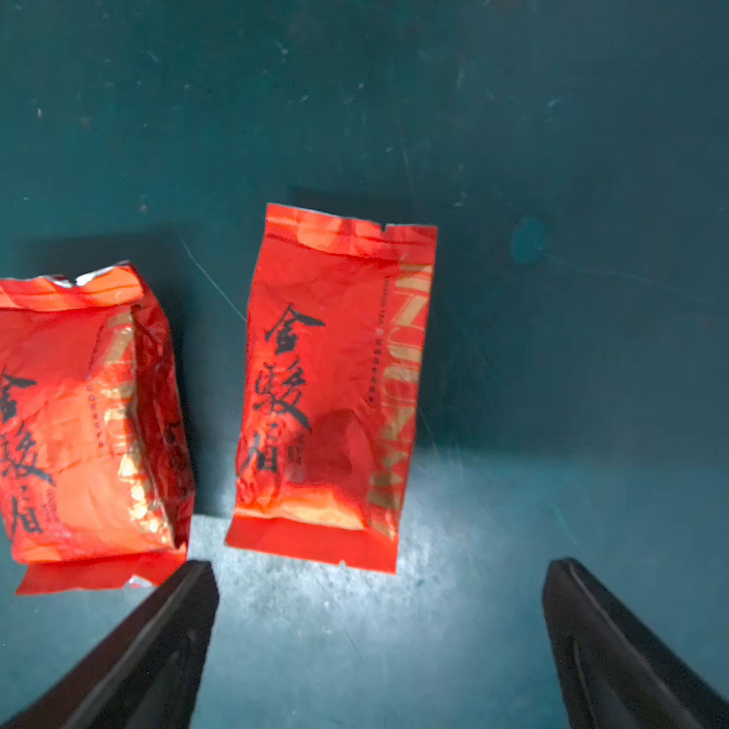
the red tea bag at (x=76, y=398) ↔ the red sachet at (x=340, y=297) distance (m): 0.084
the red sachet at (x=340, y=297) breadth (m): 0.051
